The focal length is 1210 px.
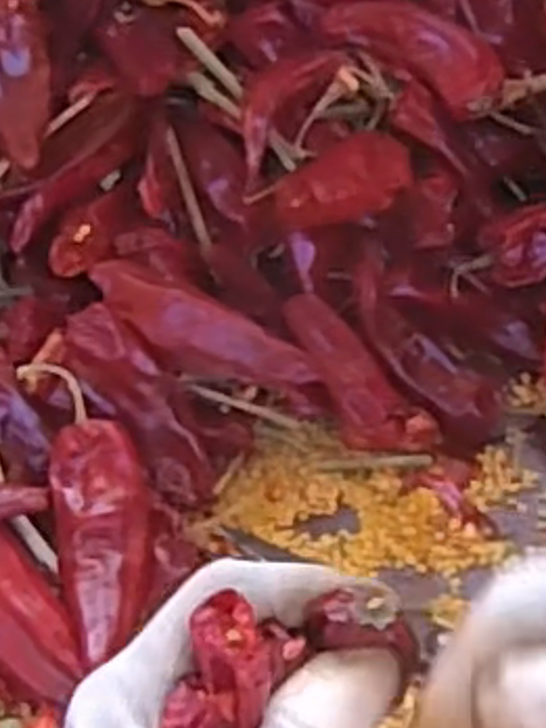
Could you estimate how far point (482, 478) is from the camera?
0.466 metres

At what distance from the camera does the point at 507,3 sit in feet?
1.655

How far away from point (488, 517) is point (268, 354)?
0.333 ft

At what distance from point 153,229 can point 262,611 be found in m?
0.204

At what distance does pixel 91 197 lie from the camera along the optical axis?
47.1 cm

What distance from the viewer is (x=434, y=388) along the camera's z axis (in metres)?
0.463

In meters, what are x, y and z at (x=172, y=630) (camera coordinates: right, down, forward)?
(-0.026, 0.067, 0.307)

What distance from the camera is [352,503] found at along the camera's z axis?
1.510ft

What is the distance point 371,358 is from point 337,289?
4.4cm

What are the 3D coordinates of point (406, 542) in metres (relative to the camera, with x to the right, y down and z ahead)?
(0.048, 0.065, 0.444)

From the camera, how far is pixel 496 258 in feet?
1.592

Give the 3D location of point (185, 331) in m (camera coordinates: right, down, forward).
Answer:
(-0.033, -0.012, 0.442)

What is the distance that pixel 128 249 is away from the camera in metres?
0.461

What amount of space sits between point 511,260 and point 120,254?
0.154 meters

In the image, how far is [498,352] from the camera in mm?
507

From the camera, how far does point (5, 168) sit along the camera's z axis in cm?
44.6
